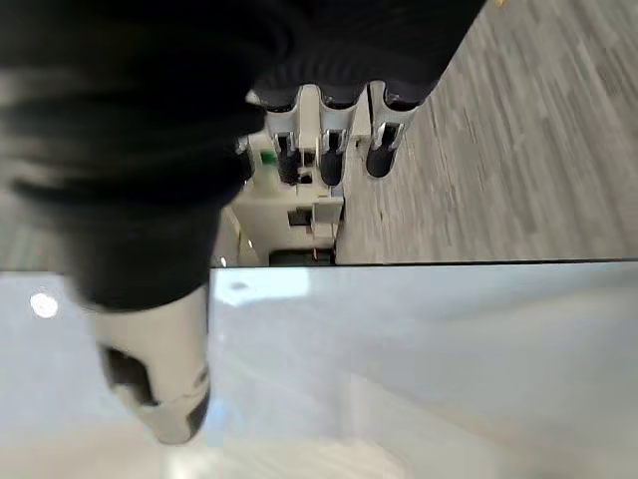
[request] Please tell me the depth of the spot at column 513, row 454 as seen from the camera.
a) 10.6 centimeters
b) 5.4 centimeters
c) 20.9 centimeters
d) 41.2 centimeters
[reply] a
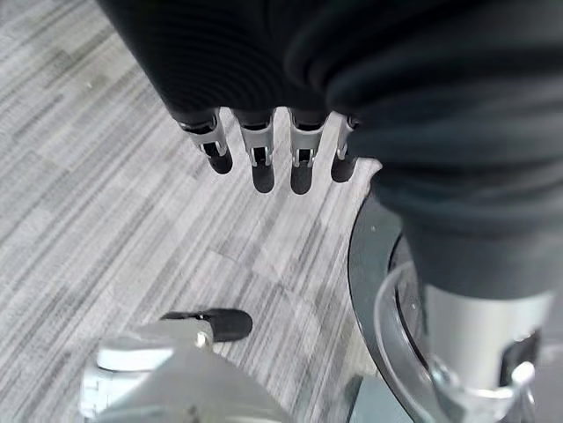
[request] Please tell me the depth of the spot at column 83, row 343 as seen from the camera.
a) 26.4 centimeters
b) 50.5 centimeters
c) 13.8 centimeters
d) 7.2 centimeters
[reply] b
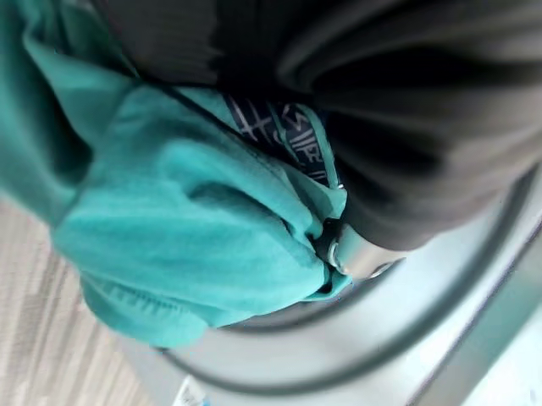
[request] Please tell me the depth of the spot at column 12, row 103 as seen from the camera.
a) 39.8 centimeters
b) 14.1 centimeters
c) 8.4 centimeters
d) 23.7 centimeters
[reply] c
